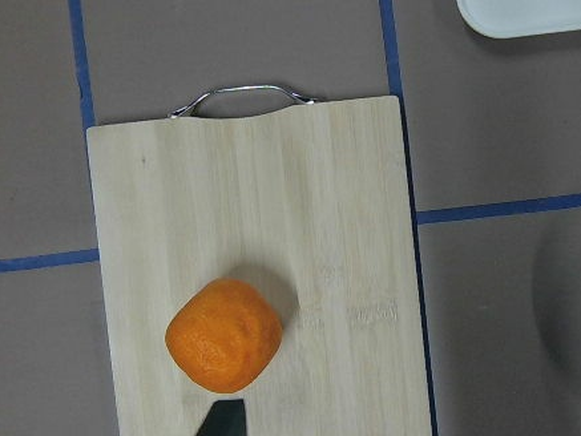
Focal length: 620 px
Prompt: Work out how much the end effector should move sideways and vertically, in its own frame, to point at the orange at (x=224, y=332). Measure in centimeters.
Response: 11.8 centimeters to the left; 6.2 centimeters down

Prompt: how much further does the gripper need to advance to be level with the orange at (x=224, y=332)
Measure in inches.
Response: Approximately 9.7 inches

